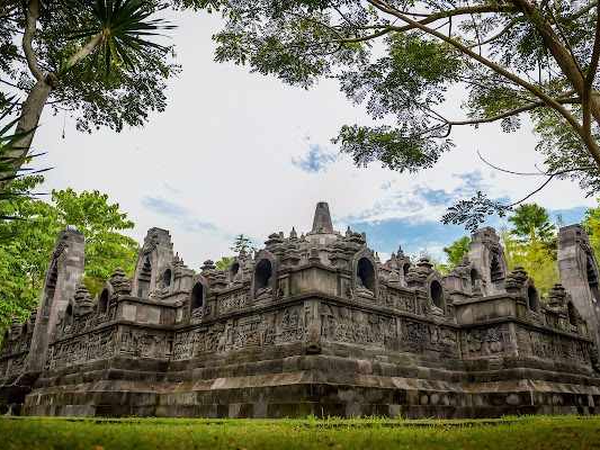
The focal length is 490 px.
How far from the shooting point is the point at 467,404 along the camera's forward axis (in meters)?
14.0

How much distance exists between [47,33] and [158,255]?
13.0 meters

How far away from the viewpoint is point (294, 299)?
40.7 ft

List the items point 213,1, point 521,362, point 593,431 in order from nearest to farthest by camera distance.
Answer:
point 593,431 < point 213,1 < point 521,362

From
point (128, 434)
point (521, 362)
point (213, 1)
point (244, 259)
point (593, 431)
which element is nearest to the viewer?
point (128, 434)

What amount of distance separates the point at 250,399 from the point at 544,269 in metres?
34.2

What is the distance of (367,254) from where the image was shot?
14.1 metres

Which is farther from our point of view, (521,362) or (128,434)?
(521,362)

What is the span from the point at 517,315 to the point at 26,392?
707 inches

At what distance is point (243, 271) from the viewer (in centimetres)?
2403

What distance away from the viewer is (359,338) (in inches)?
502

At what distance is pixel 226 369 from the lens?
1315cm

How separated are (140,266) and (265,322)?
1318 cm

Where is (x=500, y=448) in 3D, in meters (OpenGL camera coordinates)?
(2.40, -2.68, -5.76)

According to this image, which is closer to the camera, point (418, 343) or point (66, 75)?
point (66, 75)

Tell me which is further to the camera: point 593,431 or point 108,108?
point 108,108

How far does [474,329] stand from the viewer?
51.4 feet

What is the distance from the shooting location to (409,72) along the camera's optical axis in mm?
11069

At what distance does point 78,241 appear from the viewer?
75.7 ft

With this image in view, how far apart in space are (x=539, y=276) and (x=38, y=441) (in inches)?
1590

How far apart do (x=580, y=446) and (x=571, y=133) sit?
11.2 metres

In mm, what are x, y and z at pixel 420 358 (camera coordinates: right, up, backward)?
(3503, -3876, -14063)

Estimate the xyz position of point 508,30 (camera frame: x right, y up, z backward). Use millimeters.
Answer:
(4496, 4191, -10374)
